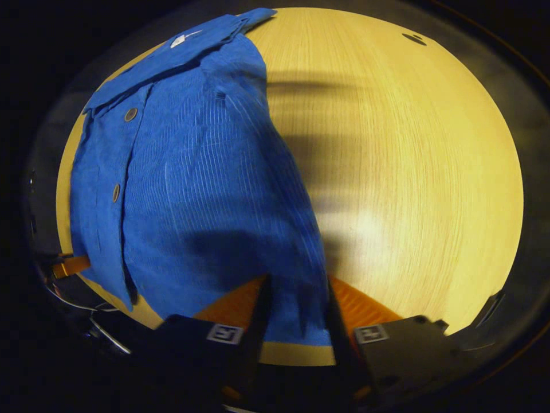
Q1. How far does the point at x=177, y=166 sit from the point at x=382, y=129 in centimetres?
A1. 17.4

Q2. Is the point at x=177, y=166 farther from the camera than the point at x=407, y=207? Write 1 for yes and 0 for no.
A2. 1

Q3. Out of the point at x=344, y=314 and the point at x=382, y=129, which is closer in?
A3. point at x=344, y=314

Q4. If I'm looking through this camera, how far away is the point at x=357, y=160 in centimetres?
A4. 12.2

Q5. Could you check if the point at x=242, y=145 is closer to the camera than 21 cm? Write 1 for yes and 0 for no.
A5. 1

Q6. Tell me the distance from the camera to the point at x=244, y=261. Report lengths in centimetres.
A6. 13.2

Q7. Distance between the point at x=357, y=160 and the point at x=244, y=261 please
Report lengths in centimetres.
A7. 12.1

